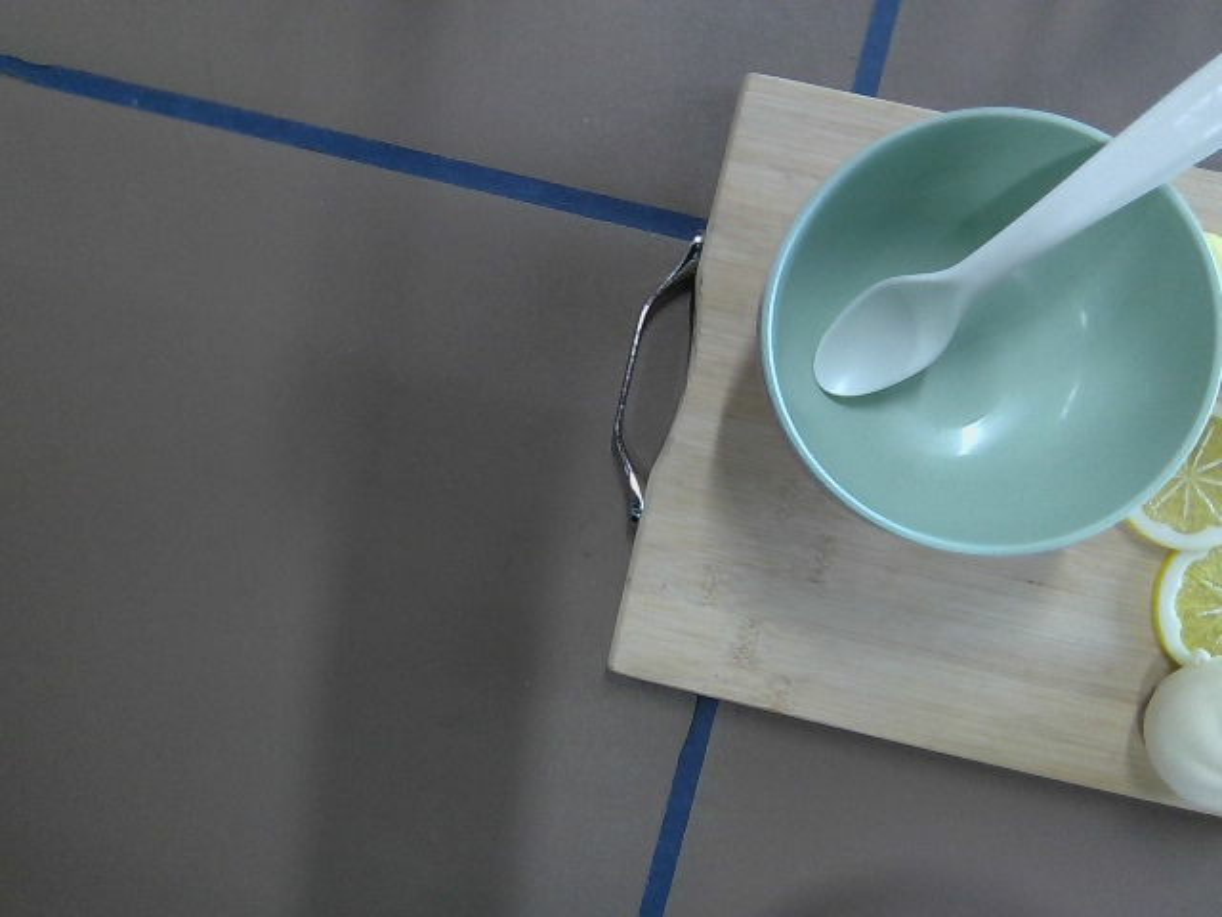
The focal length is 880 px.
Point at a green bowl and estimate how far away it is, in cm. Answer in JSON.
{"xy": [1066, 400], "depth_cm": 30.7}
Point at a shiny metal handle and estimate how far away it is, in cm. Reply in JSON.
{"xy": [680, 277], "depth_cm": 35.3}
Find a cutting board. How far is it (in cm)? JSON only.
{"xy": [770, 600], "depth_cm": 34.7}
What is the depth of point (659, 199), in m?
0.353
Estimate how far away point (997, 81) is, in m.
0.347
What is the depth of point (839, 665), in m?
0.347
